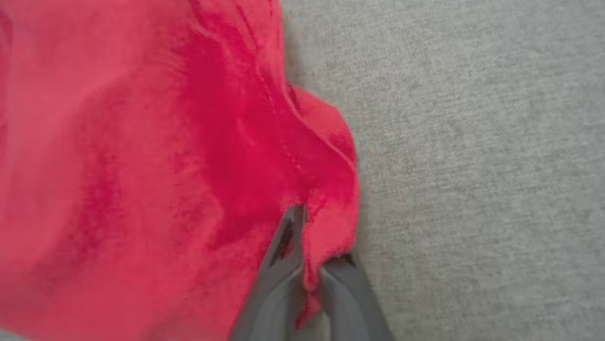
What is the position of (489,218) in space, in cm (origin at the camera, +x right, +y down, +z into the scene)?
(5.0, 1.3, 8.7)

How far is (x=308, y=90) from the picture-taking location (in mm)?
128

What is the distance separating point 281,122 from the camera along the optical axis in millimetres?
117

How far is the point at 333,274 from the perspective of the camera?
78 mm

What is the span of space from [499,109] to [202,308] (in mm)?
106

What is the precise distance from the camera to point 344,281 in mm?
75

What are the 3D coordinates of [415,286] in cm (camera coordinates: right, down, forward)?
(2.9, 2.9, 8.3)

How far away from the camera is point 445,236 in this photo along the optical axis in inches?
3.43

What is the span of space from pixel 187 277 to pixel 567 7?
157 millimetres

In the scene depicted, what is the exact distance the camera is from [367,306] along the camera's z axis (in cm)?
6.8

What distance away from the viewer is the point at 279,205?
108 millimetres

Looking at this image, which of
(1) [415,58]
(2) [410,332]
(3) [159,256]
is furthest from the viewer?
(1) [415,58]

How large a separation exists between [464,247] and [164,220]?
3.39 inches

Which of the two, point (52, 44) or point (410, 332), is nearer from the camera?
point (410, 332)

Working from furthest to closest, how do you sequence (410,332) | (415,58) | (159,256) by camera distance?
(415,58)
(159,256)
(410,332)

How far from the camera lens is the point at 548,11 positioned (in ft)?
0.393

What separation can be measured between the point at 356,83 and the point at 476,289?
79 mm

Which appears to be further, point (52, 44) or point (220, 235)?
point (52, 44)

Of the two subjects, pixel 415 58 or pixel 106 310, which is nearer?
pixel 106 310

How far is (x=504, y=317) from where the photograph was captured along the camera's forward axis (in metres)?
0.074

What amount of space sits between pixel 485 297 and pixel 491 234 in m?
0.017

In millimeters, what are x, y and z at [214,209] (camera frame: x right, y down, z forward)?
(-27, 12, 106)
